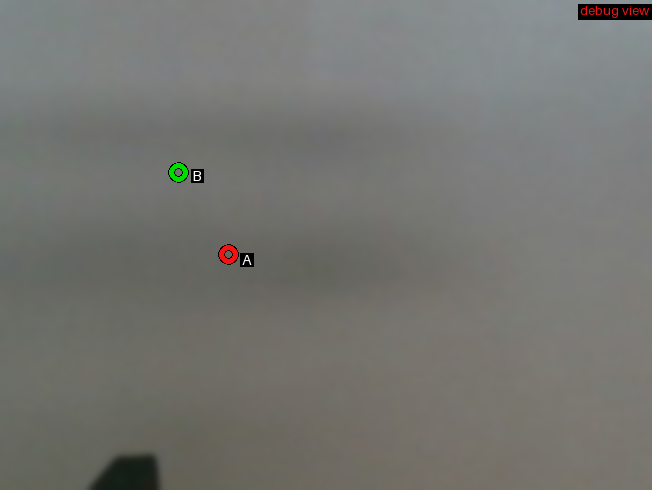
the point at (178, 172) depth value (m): 0.60
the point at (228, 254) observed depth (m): 0.61
